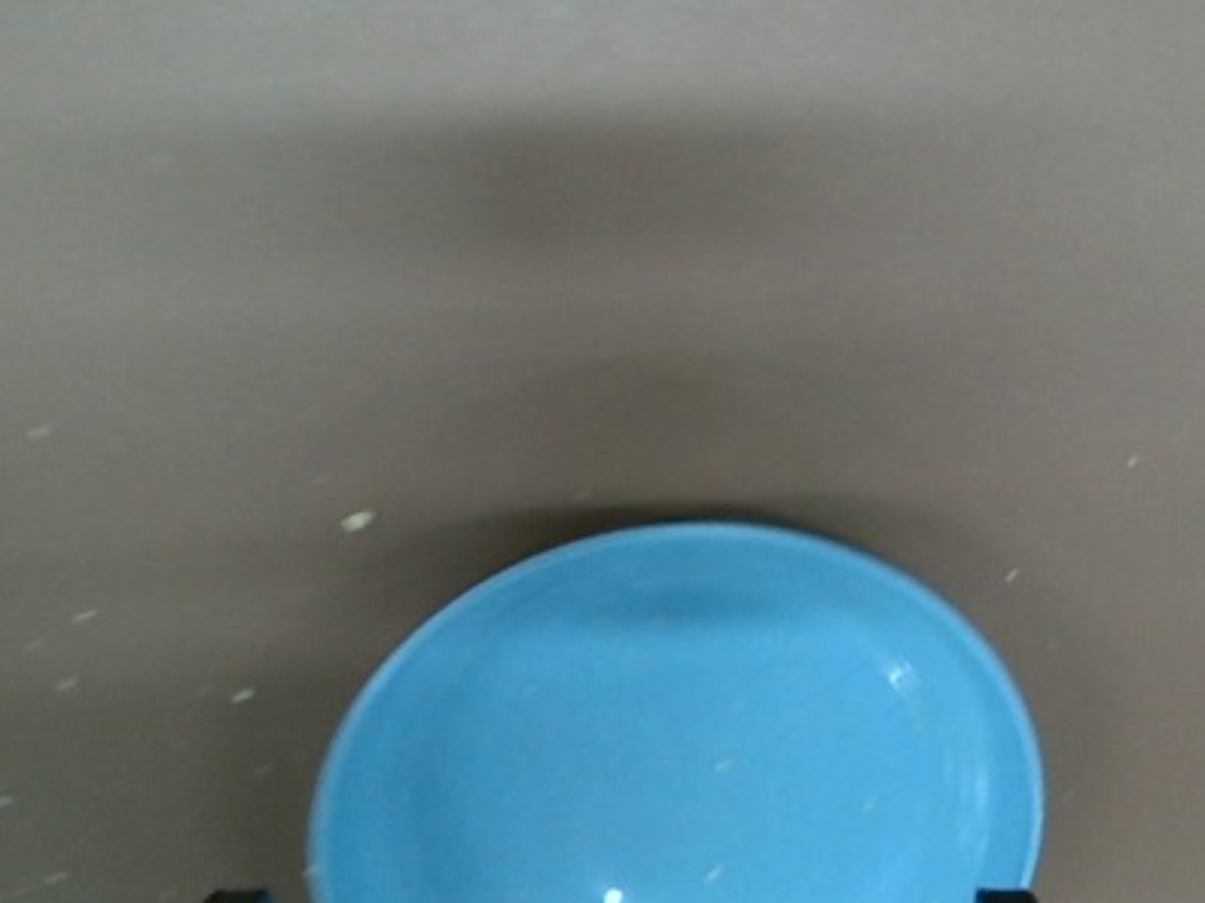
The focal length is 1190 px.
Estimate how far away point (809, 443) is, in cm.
31.5
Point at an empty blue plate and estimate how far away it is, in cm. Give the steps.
Location: (678, 791)
Edge pixels: (309, 826), (1041, 826)
Apparent size = 1041 - 309 = 732 px
Actual size ≈ 20.2 cm
Distance = focal length · actual size / apparent size = 1190 · 20.2 / 732 = 32.8 cm
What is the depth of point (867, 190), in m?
0.294
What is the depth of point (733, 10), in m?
0.277
